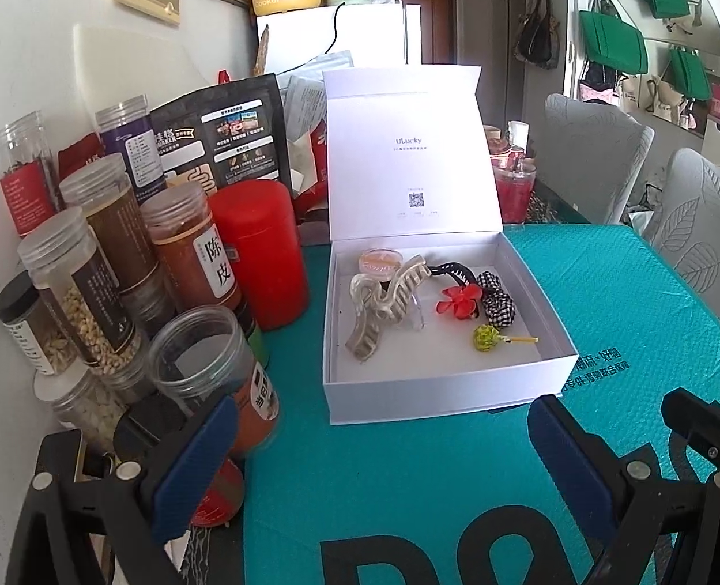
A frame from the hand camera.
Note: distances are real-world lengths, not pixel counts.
### Work out how far point (296,459) is from point (612,231).
585mm

### Work out how far point (136,365) is from point (591,555).
383mm

### Work out how far point (441,468) is from point (448,82).
486mm

### i need the depth for point (591,555)
169mm

### I want the depth gap: how far behind point (441,468) is point (612,231)?
231mm

